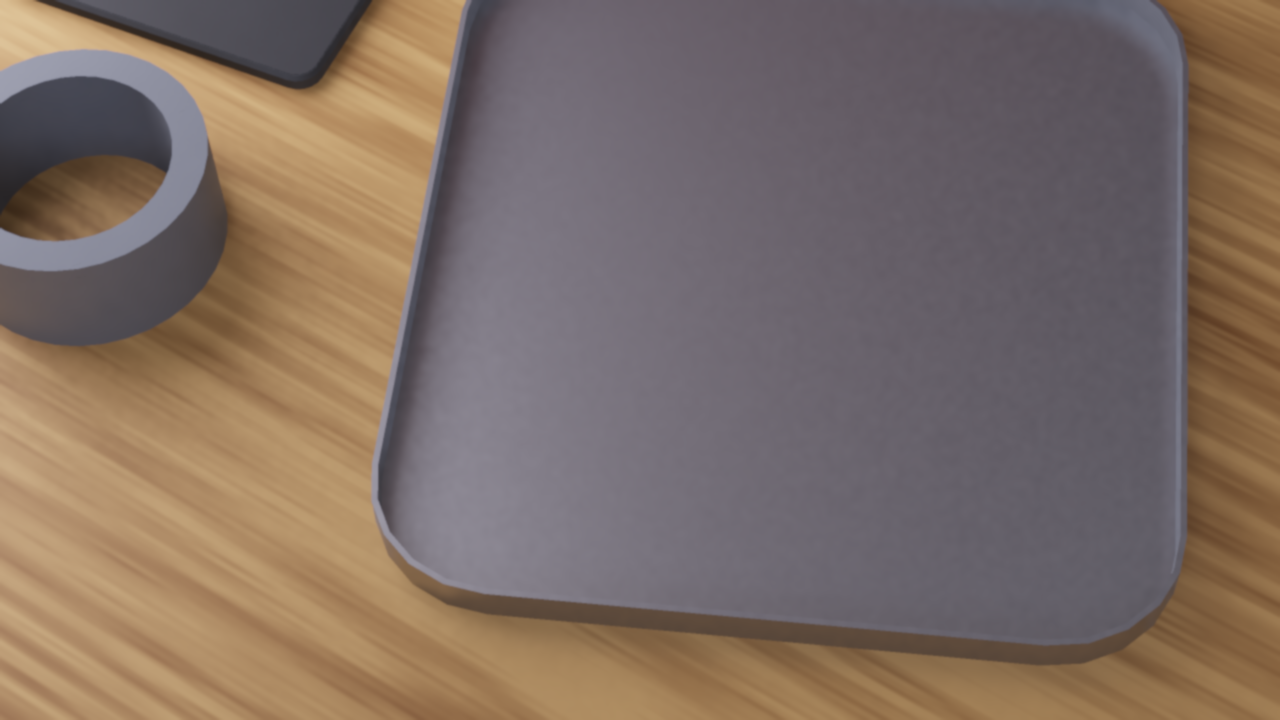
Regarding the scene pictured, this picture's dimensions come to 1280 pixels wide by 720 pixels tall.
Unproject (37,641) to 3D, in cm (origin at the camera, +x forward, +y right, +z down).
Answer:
(91.4, -20.7, 9.7)

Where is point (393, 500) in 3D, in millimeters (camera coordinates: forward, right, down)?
(938, -87, 50)

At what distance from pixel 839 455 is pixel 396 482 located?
157mm

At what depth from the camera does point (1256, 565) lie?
0.920 meters

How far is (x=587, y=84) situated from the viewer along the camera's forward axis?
1040 mm

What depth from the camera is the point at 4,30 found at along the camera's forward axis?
106.5cm

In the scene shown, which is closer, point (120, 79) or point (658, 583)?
point (658, 583)

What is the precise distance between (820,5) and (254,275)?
0.822 feet

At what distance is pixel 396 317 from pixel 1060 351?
0.244 m

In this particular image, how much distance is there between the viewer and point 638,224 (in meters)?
1.002

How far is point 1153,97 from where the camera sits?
1.030 m

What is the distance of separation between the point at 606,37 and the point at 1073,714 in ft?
1.099

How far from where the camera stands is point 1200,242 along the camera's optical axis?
3.267 ft

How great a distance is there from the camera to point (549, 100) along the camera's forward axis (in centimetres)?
103.6

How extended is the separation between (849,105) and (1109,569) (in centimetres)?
22.1

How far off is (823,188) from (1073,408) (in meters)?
0.132

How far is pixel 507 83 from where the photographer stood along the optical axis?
1041mm

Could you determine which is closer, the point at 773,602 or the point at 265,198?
the point at 773,602

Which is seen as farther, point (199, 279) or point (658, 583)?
point (199, 279)

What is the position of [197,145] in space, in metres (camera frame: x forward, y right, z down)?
(0.970, -0.161, -0.078)

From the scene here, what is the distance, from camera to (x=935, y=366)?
964mm
